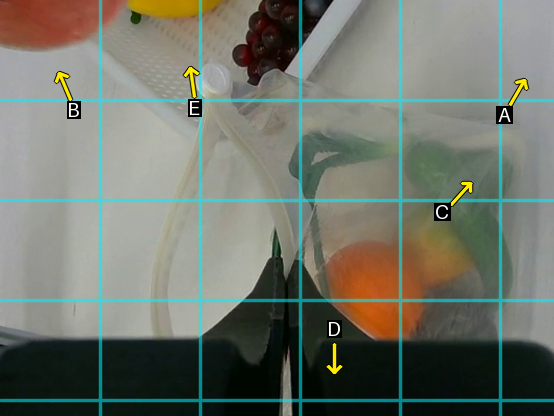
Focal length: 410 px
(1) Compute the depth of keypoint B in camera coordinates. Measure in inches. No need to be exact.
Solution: around 22 in
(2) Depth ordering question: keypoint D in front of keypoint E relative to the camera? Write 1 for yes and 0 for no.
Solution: 1
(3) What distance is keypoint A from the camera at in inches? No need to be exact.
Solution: around 13 in
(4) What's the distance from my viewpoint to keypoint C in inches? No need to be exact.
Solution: around 13 in
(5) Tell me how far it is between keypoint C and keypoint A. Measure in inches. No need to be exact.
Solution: around 4 in
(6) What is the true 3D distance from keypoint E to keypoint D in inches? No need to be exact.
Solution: around 18 in
